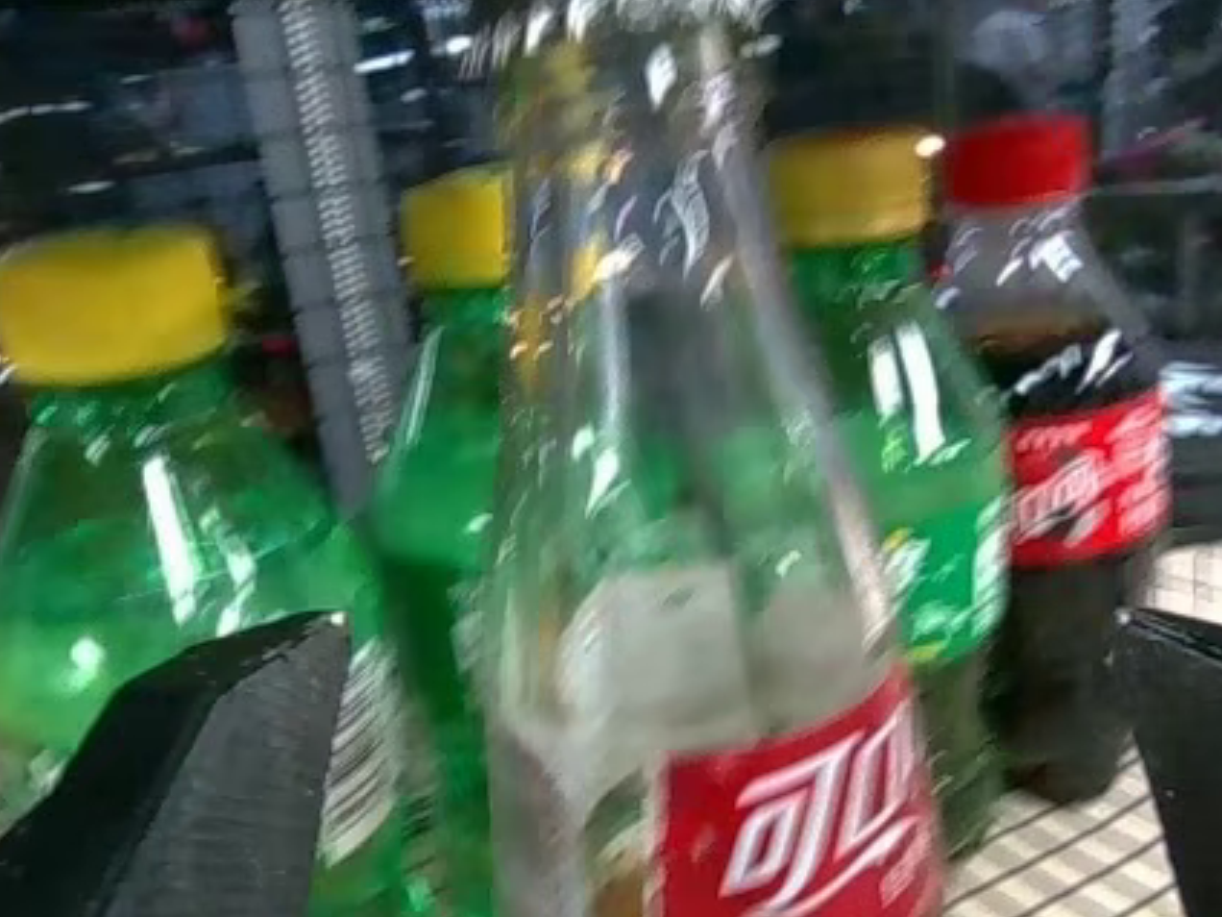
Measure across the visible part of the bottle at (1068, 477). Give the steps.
Physical size ≈ 16.3 cm
Edge pixels: (1032, 116), (1100, 790)
Apparent size = √((1100 − 1032)² + (790 − 116)²) = 677 px
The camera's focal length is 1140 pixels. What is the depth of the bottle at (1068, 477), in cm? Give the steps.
Depth = focal length × physical size ÷ apparent size = 1140 × 16.3 ÷ 677 = 27.4 cm
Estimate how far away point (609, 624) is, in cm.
11.9
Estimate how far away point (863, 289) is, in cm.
22.0
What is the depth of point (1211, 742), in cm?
8.5
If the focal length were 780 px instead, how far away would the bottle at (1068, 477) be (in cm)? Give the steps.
Depth = focal length × physical size ÷ apparent size = 780 × 16.3 ÷ 677 = 18.8 cm
